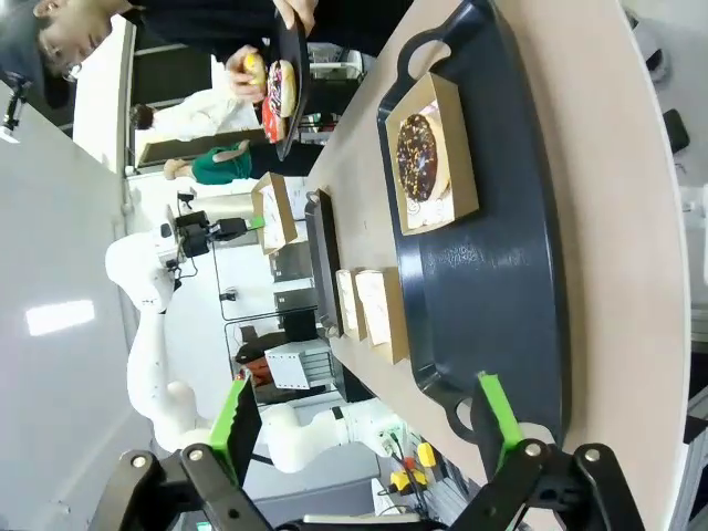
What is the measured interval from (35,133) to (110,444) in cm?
250.5

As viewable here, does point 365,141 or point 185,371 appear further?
point 185,371

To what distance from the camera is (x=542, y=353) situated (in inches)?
11.79

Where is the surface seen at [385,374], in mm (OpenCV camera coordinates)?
(57, 188, 742)

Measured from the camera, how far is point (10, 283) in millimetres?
1759

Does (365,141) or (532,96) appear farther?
(365,141)

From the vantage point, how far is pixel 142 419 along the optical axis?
11.530ft

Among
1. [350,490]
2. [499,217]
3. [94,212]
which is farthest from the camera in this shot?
[350,490]

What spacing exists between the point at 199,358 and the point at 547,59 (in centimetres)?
448.0

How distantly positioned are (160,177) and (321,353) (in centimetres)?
326.5

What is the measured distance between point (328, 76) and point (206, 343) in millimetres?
3025

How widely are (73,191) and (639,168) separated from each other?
3.701 metres

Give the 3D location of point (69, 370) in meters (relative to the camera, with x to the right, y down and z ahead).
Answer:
(-2.083, 0.694, 2.342)

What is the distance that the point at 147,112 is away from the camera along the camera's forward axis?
7.450ft

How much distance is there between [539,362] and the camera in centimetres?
30.5

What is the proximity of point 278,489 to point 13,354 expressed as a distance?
11.482ft

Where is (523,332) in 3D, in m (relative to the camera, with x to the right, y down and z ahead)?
(0.144, 0.049, 0.321)

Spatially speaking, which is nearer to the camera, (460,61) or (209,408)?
(460,61)

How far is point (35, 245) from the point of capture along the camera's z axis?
2123mm

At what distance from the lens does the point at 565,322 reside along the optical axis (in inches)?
10.30

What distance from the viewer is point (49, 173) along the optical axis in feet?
7.670

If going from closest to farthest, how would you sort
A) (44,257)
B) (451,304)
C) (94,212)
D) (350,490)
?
1. (451,304)
2. (44,257)
3. (94,212)
4. (350,490)

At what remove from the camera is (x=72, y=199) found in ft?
8.994
